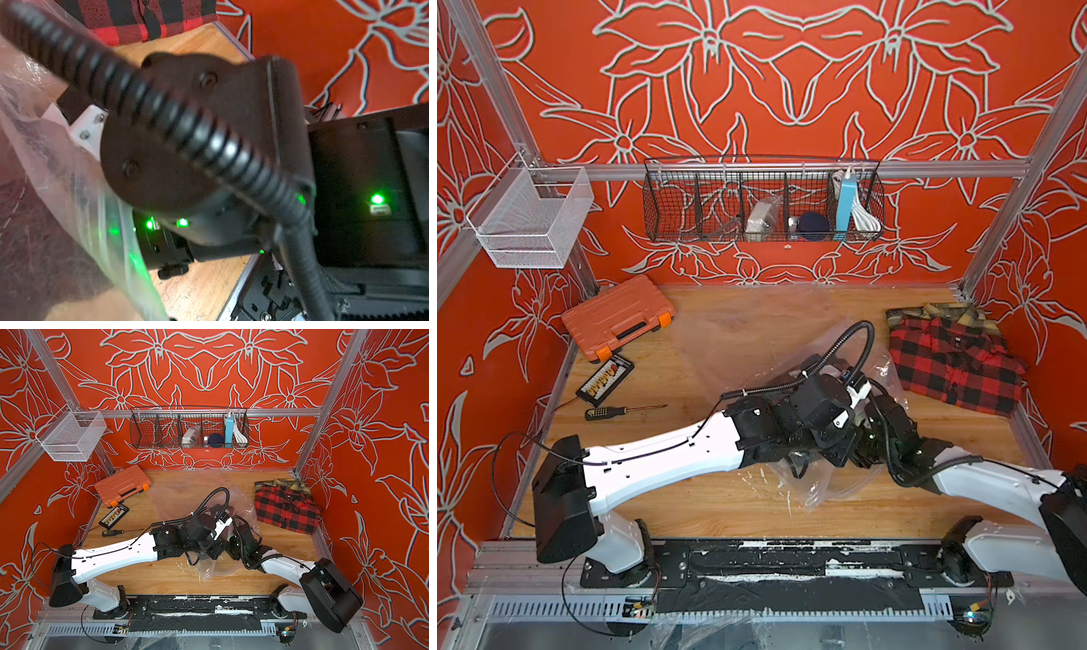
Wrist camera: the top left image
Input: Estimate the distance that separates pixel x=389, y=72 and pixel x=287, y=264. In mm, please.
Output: 522 millimeters.
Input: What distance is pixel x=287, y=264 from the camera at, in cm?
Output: 8.5 centimeters.
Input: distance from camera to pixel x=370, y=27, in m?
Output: 0.487 meters.
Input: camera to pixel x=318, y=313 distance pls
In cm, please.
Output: 8.8 centimeters.
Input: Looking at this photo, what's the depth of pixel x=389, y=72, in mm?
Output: 513 millimeters.
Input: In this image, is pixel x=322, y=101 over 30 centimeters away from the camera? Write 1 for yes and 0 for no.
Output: 1
